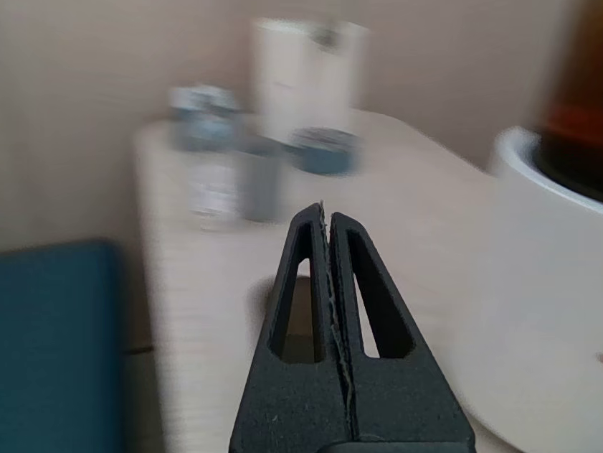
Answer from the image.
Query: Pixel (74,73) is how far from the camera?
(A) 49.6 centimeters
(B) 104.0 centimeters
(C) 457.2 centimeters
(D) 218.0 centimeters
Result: (B) 104.0 centimeters
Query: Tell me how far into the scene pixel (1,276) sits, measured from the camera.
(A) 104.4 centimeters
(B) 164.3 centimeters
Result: (A) 104.4 centimeters
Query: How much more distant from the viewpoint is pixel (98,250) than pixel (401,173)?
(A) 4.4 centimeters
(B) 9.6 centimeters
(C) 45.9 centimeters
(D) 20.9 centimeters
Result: (D) 20.9 centimeters
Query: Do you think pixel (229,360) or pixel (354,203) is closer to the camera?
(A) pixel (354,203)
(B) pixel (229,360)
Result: (B) pixel (229,360)
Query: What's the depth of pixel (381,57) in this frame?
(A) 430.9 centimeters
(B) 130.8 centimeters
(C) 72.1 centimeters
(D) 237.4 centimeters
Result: (B) 130.8 centimeters
